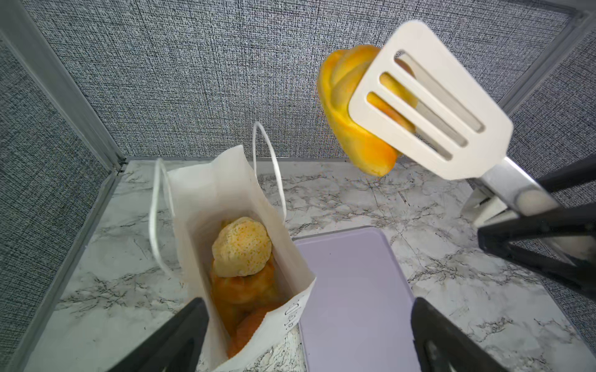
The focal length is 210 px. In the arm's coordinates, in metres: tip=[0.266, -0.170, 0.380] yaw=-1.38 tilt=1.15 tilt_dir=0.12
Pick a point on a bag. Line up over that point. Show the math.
Bag: at (214, 191)
Spot straight below the gripper: (273, 356)
Error right in the image ≈ -0.119 m
Error up in the image ≈ 0.188 m
Image right, in the arm's axes = (cos(yaw), sin(yaw)) = (cos(-1.38), sin(-1.38)) = (0.190, -0.982)
Image up, in the arm's axes = (-sin(yaw), cos(yaw)) = (0.982, 0.190)
Move = error right * image right + error up * image up = -0.119 * (0.190, -0.982) + 0.188 * (0.982, 0.190) = (0.162, 0.153) m
Target = tip + move = (0.266, -0.170) + (0.162, 0.153) = (0.428, -0.017) m
Length of the move = sqrt(0.162^2 + 0.153^2) = 0.223 m
Already lined up (within 0.02 m)? 0.223 >= 0.02, so no
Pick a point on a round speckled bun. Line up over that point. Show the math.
Round speckled bun: at (241, 248)
Spot straight below the gripper: (273, 356)
Error right in the image ≈ -0.065 m
Error up in the image ≈ 0.112 m
Image right, in the arm's axes = (cos(yaw), sin(yaw)) = (cos(-1.38), sin(-1.38)) = (0.190, -0.982)
Image up, in the arm's axes = (-sin(yaw), cos(yaw)) = (0.982, 0.190)
Move = error right * image right + error up * image up = -0.065 * (0.190, -0.982) + 0.112 * (0.982, 0.190) = (0.098, 0.085) m
Target = tip + move = (0.266, -0.170) + (0.098, 0.085) = (0.364, -0.085) m
Length of the move = sqrt(0.098^2 + 0.085^2) = 0.130 m
Already lined up (within 0.02 m)? 0.130 >= 0.02, so no
